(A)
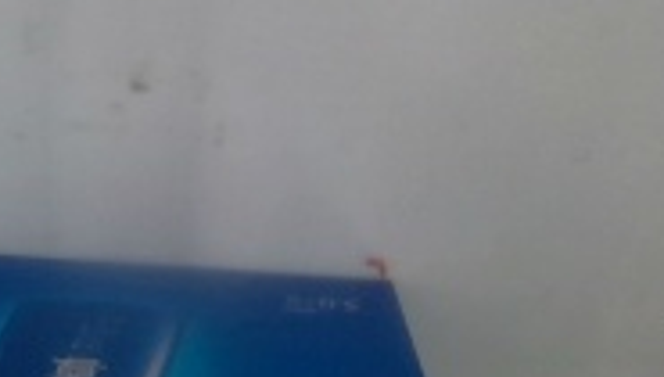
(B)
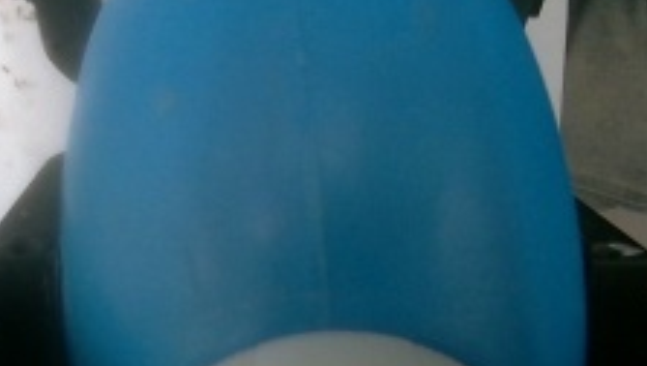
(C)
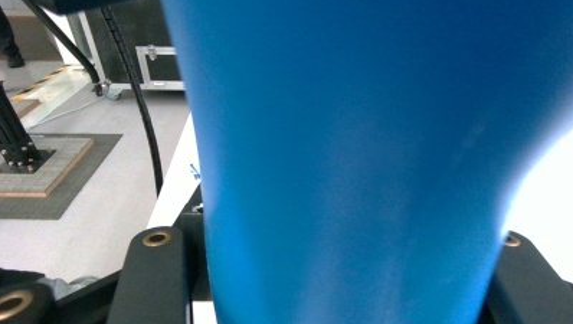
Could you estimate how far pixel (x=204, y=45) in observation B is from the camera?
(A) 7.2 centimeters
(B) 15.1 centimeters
A
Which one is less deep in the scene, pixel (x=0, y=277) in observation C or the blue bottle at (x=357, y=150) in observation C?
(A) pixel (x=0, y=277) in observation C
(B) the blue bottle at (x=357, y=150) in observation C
B
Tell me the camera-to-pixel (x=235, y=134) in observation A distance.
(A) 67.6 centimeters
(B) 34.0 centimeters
B
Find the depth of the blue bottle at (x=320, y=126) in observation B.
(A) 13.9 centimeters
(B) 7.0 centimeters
B
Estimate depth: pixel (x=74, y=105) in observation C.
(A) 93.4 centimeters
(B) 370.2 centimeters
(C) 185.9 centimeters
C
